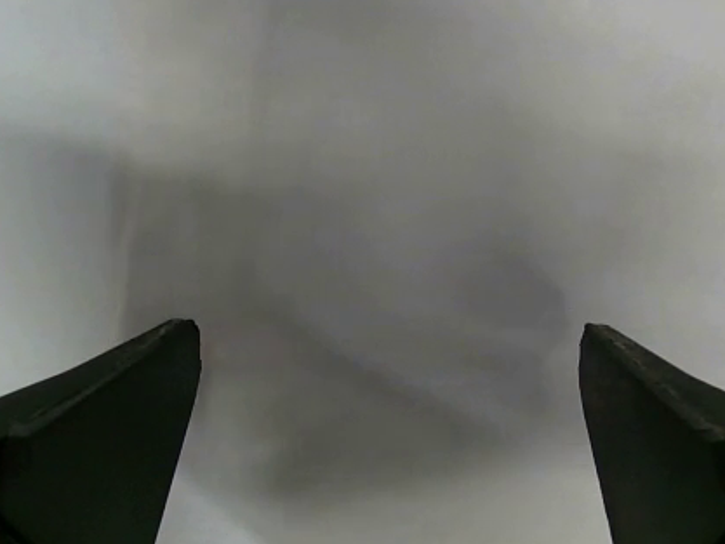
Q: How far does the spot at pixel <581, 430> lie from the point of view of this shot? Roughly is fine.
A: The depth is 18 centimeters.
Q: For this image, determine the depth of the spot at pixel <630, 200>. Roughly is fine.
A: Looks like 14 centimeters.
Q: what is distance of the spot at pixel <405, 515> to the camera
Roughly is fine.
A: That's 20 centimeters.
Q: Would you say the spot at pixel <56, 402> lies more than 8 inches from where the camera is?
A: No
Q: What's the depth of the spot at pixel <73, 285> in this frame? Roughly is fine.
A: Close to 17 centimeters.
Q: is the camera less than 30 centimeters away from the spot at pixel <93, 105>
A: Yes
